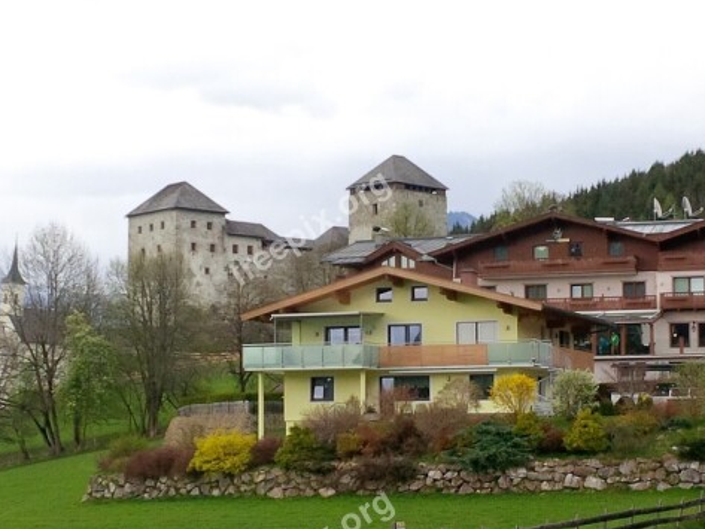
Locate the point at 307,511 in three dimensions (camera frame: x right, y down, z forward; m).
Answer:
(-1.26, 6.99, 42.87)

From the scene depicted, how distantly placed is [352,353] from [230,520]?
41.2 feet

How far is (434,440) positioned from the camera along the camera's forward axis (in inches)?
1825

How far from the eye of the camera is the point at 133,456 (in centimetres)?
5069

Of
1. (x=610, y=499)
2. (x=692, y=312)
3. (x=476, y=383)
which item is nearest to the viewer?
(x=610, y=499)

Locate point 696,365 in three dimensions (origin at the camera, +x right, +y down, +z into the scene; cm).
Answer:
(1193, 351, 5273)

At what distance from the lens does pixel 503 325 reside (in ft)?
177

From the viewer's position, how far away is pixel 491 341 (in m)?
53.5

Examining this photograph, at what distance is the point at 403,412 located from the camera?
4895cm

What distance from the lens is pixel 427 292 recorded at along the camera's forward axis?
55.0 m

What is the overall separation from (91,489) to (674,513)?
2184 cm

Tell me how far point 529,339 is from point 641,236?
16.5 metres

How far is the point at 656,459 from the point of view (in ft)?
142

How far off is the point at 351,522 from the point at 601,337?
1215 inches

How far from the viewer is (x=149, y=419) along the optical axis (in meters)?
75.2

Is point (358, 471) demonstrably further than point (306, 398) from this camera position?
No

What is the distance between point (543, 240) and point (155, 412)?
821 inches

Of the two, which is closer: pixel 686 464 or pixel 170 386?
pixel 686 464

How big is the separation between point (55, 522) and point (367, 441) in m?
9.67

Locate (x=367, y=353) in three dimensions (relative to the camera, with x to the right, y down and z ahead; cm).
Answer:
(52, 314, 5337)

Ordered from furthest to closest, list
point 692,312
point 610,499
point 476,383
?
point 692,312 → point 476,383 → point 610,499

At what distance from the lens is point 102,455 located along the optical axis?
200 ft

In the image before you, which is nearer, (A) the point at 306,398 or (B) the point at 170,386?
(A) the point at 306,398
